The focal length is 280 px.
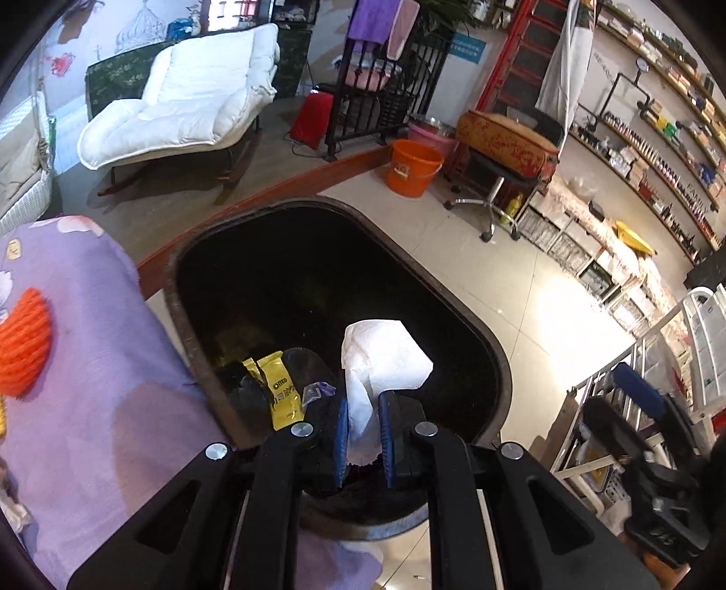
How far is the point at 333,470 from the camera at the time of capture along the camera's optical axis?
64 millimetres

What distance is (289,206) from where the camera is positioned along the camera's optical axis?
0.912 ft

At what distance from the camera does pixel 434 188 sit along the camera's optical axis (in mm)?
1646

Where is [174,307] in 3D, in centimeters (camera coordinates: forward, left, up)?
(17.3, 14.2, -0.2)

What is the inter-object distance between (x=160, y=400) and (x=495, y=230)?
1.75 metres

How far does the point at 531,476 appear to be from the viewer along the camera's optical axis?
5.2 cm

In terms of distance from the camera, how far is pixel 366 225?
281 millimetres

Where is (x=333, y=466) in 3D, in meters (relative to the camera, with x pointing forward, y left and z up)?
(0.065, 0.008, -0.043)

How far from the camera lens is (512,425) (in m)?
0.82

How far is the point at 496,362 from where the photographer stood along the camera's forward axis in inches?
8.44

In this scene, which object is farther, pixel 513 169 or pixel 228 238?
pixel 513 169

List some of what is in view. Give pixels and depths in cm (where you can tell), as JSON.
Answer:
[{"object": "suitcase", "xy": [502, 140], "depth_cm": 103.8}, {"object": "purple patterned cloth", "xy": [90, 340]}, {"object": "crumpled white tissue", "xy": [380, 358], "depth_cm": 11.0}, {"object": "dark brown trash bin", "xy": [175, 290], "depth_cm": 18.1}, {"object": "white lounge chair", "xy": [190, 100], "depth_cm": 84.1}, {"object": "orange bucket", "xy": [413, 168], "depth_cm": 133.1}]

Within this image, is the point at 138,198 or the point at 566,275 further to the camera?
the point at 566,275

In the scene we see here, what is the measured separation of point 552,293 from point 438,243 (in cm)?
73.7

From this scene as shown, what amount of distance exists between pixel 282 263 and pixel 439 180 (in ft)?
5.67

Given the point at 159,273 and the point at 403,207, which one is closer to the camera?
the point at 159,273

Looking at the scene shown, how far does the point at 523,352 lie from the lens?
3.337ft

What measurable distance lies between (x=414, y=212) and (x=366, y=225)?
122.9 cm
